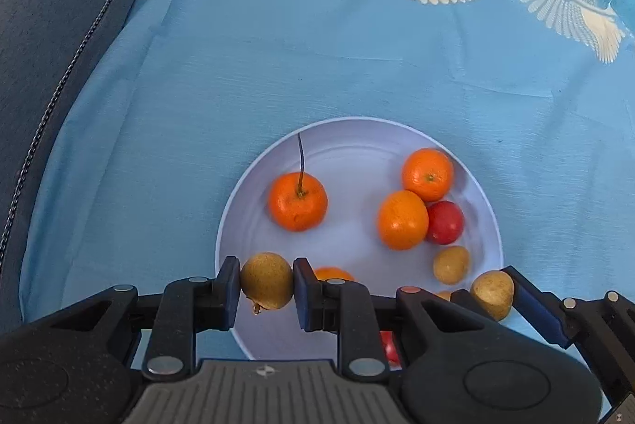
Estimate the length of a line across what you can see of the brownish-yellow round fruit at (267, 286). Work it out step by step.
Real size ≈ 2.3 cm
Endpoints: (261, 252), (272, 309)
Size in the image = √((272 - 261)² + (309 - 252)²) = 58 px
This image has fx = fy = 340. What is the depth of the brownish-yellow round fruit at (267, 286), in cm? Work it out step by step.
Depth = focal length · real size / size in the image = 340 · 2.3 / 58 = 13.5 cm
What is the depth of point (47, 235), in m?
0.22
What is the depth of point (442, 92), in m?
0.27
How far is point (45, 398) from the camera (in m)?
0.04
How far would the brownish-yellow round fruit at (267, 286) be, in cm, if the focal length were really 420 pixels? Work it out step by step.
Depth = focal length · real size / size in the image = 420 · 2.3 / 58 = 16.7 cm
